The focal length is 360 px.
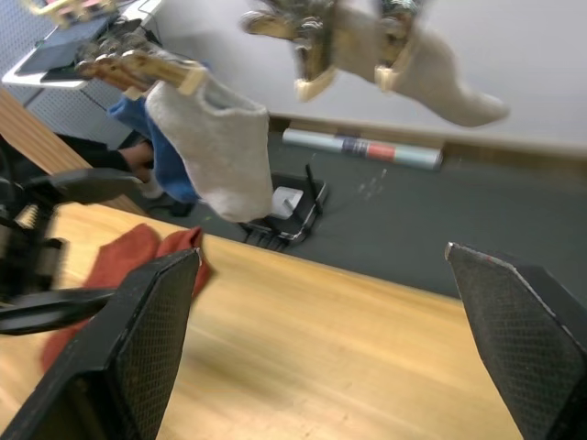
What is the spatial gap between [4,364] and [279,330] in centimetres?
34.0

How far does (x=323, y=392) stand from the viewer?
0.282 m

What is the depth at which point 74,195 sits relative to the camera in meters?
0.237

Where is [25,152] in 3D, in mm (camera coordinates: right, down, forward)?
(-365, -88, 480)

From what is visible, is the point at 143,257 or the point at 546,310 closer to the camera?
the point at 546,310

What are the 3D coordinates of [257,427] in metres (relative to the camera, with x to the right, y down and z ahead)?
(-0.029, 0.166, 0.279)

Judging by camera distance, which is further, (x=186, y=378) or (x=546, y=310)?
(x=186, y=378)

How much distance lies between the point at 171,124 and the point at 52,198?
3.75 inches

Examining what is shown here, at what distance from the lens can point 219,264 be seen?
381 mm

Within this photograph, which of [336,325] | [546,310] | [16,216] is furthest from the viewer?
[336,325]

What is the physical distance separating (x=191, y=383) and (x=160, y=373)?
0.280 m

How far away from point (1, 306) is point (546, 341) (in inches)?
9.70

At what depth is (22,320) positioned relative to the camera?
18.9 cm

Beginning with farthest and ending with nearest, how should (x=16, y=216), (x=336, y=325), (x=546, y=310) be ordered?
(x=336, y=325)
(x=16, y=216)
(x=546, y=310)

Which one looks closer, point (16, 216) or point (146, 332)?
point (146, 332)

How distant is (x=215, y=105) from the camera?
27.3cm

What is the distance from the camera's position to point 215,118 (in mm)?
274

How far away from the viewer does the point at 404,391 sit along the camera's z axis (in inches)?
10.41

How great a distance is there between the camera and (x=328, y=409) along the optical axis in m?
0.274

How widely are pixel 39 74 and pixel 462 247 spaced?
1.300m

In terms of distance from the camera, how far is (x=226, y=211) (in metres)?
0.340

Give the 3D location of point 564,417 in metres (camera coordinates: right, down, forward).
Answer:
(0.047, 0.034, 0.061)
